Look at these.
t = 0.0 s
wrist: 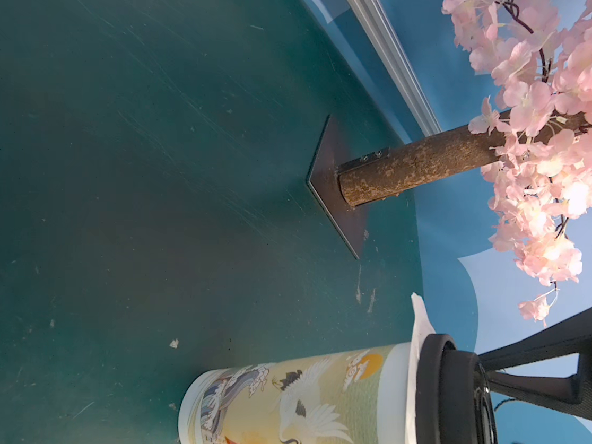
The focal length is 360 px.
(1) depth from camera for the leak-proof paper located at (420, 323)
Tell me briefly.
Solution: Somewhere near 17.4 centimeters.
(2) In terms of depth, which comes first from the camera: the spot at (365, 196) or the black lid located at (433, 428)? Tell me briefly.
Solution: The black lid located at (433, 428).
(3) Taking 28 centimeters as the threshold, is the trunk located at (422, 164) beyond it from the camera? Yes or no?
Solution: Yes
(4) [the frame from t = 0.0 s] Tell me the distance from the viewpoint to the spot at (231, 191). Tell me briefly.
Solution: About 32.0 centimeters.
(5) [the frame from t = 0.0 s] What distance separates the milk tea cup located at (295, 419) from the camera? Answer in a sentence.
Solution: The milk tea cup located at (295, 419) sits about 18.1 centimeters away.
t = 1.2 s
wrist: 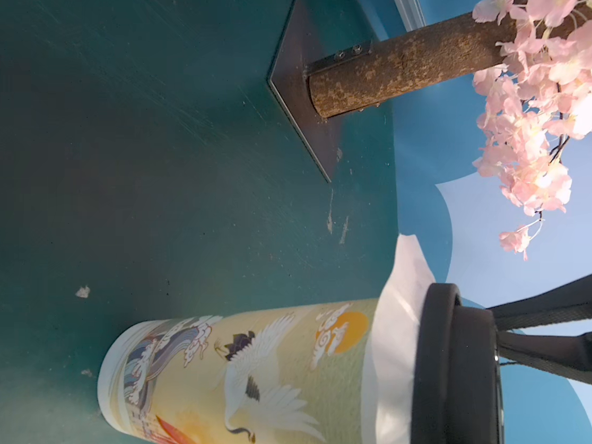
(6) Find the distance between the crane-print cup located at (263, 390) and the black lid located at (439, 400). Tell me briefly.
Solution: ~6.4 centimeters
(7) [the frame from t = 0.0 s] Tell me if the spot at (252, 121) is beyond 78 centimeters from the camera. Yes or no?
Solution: No
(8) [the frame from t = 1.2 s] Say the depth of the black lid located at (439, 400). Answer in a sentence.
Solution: I'd say 9.6 centimeters.
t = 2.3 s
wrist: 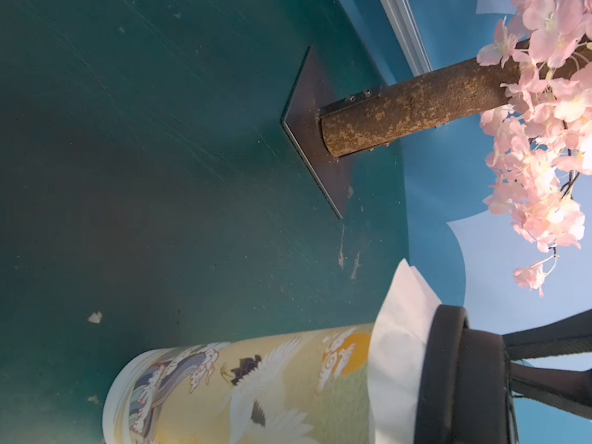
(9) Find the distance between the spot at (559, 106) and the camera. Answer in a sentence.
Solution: I'd estimate 29.3 centimeters.
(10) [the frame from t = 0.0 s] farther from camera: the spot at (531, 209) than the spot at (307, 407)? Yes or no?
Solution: Yes
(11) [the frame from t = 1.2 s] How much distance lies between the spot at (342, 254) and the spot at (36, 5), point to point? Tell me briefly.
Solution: Somewhere around 35.2 centimeters.
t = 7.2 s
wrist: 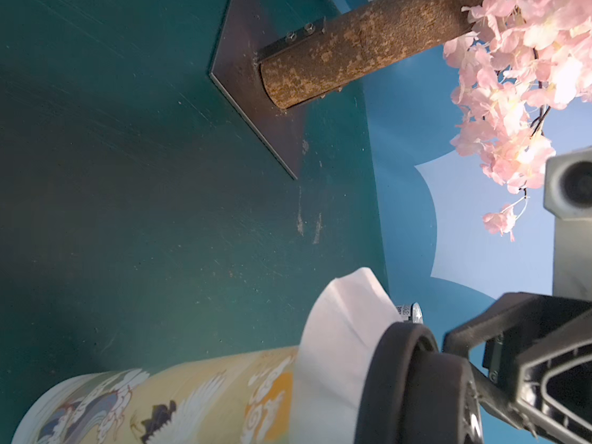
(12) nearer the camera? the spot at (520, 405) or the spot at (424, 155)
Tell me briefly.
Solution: Going with the spot at (520, 405).
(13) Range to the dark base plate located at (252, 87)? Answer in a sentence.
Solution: Its depth is about 34.4 centimeters.
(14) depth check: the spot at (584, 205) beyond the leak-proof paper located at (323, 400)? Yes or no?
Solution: Yes
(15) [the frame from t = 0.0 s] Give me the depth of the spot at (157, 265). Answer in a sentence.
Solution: I'd say 25.2 centimeters.
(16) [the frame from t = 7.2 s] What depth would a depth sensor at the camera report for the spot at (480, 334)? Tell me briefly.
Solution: Looks like 16.4 centimeters.
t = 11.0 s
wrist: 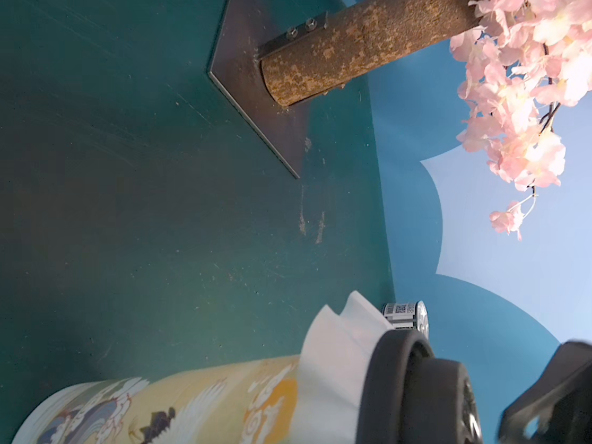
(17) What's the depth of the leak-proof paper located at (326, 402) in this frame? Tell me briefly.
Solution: Roughly 7.9 centimeters from the viewpoint.
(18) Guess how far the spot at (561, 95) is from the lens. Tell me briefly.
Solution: 30.5 centimeters or so.
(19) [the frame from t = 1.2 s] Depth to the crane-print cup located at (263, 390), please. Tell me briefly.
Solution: 13.1 centimeters, roughly.
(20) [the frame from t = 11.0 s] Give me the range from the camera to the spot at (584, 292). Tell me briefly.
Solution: About 52.5 centimeters.
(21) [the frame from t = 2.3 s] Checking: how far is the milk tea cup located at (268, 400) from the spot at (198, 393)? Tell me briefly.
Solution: Straight line: 3.9 centimeters.
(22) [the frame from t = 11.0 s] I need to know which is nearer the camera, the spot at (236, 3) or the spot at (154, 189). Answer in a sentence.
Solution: It looks like the spot at (154, 189) is nearer.
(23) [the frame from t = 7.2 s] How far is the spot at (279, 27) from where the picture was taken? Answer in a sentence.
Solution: It's 40.3 centimeters away.
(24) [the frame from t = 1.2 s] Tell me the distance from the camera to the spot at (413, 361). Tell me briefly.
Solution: 10.5 centimeters from the camera.
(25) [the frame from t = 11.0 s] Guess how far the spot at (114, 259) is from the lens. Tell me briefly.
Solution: Roughly 21.1 centimeters.
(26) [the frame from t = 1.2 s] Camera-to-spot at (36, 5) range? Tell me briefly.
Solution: Roughly 18.8 centimeters from the viewpoint.
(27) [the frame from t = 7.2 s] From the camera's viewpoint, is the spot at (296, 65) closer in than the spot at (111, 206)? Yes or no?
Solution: No
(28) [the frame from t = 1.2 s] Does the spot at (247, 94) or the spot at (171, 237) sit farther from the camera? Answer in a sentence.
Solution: That's the spot at (247, 94).
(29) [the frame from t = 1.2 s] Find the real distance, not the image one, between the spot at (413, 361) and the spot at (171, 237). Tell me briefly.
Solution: About 17.9 centimeters.
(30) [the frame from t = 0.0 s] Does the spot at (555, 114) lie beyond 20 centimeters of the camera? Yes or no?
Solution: Yes
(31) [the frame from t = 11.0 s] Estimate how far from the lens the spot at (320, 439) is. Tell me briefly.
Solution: 7.4 centimeters.
